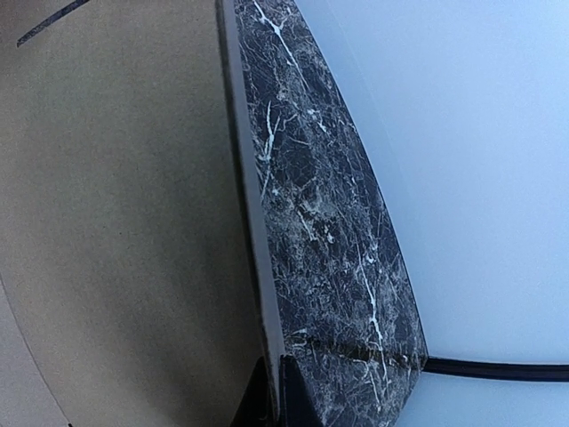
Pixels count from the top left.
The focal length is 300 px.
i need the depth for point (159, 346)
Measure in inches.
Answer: About 8.9 inches from the camera.
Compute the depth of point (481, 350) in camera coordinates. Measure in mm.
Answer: 548 millimetres.
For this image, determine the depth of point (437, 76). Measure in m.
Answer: 0.384 metres, roughly.
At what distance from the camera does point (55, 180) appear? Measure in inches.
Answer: Close to 7.6 inches.
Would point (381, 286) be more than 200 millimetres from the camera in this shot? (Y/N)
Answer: Y
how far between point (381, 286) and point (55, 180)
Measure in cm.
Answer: Estimated: 47.9 centimetres.
